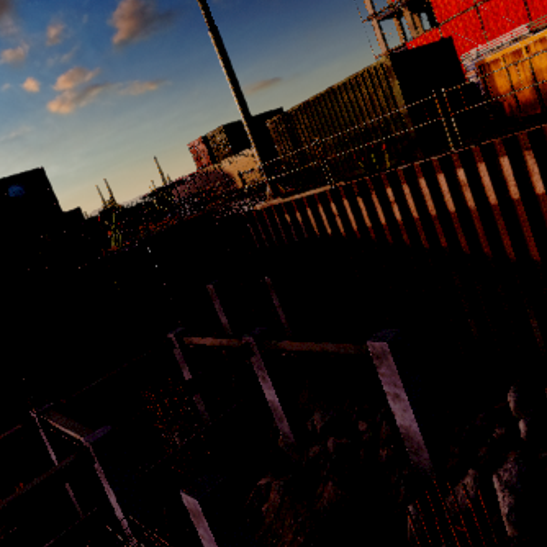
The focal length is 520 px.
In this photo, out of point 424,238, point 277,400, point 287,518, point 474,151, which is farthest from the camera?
point 277,400

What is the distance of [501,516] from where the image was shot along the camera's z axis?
411 inches

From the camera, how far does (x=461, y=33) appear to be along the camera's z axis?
152 feet

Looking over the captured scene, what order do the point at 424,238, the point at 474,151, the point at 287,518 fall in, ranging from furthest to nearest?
the point at 287,518 → the point at 424,238 → the point at 474,151

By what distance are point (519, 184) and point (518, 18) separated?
135ft

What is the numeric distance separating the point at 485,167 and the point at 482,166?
76mm

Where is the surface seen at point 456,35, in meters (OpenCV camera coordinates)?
(17.09, -22.31, 46.72)

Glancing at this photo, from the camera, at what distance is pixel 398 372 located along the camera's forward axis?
1138cm

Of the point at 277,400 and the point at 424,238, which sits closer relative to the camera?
the point at 424,238

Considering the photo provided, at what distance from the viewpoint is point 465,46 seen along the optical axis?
46.5m

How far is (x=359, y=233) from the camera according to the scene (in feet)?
45.5

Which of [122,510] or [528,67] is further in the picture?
[122,510]

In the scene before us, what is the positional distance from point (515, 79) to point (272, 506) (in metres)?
12.6

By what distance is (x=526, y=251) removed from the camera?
35.4 ft

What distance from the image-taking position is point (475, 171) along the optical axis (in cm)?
1084

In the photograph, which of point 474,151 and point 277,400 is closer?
point 474,151

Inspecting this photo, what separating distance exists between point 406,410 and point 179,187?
34.2m

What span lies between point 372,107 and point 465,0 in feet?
132

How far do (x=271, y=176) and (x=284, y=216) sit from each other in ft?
5.32

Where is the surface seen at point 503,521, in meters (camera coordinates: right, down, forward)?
(4.45, 4.73, 10.38)

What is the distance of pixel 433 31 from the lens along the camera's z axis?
48166 mm

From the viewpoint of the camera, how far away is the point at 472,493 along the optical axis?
1074cm

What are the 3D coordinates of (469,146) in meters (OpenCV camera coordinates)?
(4.19, -2.73, 10.87)
